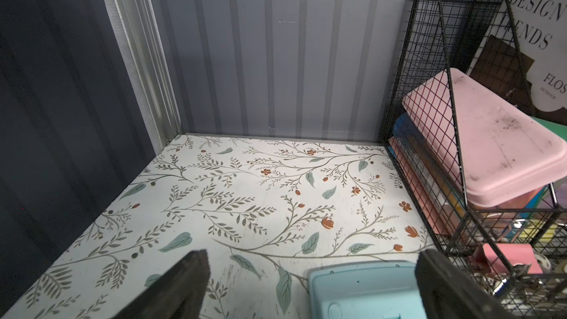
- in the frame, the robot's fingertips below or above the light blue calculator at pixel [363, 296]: above
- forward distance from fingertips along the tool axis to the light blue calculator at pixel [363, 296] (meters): 0.04
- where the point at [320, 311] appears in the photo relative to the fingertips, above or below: below
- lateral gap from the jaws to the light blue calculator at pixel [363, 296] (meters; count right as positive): +0.05
